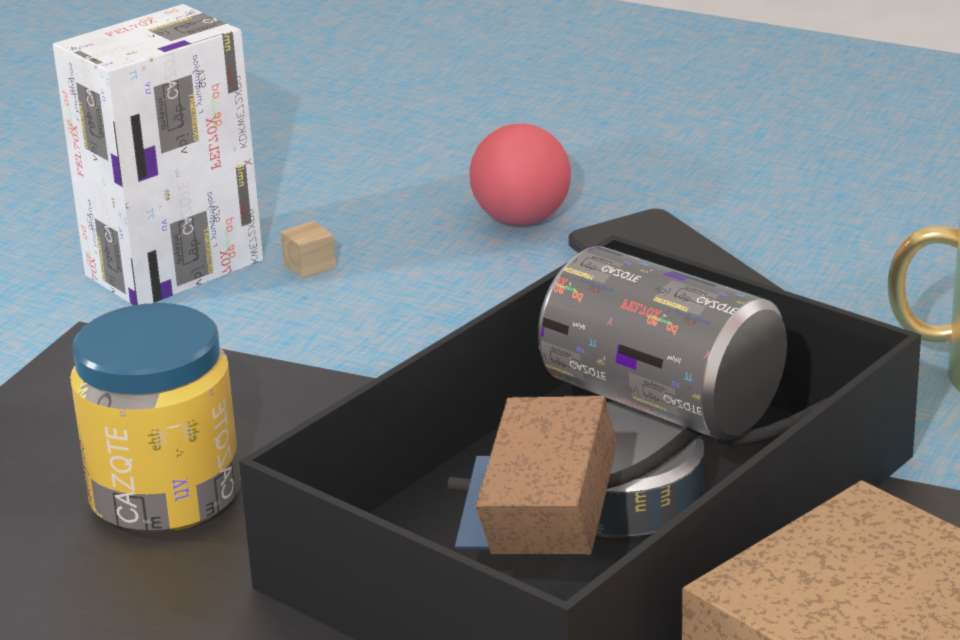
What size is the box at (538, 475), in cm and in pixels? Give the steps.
Actual size ≈ 6.2 cm
Opposite edges: (485, 475), (609, 475)
Size in pixels = 609 - 485 = 124 px
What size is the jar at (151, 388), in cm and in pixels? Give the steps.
Actual size ≈ 11.9 cm
Opposite edges: (139, 304), (172, 530)
Size in pixels = √((172 - 139)² + (530 - 304)²) = 228 px
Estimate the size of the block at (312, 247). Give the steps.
Actual size ≈ 3.4 cm
Opposite edges: (283, 257), (333, 241)
Size in pixels = √((333 - 283)² + (257 - 241)²) = 52 px
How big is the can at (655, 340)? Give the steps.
Actual size ≈ 12.7 cm
Opposite edges: (543, 303), (779, 381)
Size in pixels = √((779 - 543)² + (381 - 303)²) = 249 px
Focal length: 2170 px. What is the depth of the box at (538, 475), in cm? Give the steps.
Distance = focal length · actual size / size in pixels = 2170 · 6.2 / 124 = 108.5 cm
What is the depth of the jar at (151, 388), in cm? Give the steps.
Distance = focal length · actual size / size in pixels = 2170 · 11.9 / 228 = 113.3 cm
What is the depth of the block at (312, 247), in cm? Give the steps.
Distance = focal length · actual size / size in pixels = 2170 · 3.4 / 52 = 141.9 cm
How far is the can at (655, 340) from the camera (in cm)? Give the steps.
Distance = focal length · actual size / size in pixels = 2170 · 12.7 / 249 = 110.7 cm
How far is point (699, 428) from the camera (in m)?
1.083
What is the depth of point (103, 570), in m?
1.098
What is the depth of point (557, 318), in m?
1.112
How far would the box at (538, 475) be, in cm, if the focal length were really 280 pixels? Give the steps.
Distance = focal length · actual size / size in pixels = 280 · 6.2 / 124 = 14.0 cm
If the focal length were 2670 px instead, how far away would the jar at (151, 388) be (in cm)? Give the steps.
Distance = focal length · actual size / size in pixels = 2670 · 11.9 / 228 = 139.4 cm
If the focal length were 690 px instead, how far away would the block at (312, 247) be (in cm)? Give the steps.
Distance = focal length · actual size / size in pixels = 690 · 3.4 / 52 = 45.1 cm
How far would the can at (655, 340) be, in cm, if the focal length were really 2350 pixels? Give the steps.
Distance = focal length · actual size / size in pixels = 2350 · 12.7 / 249 = 119.9 cm
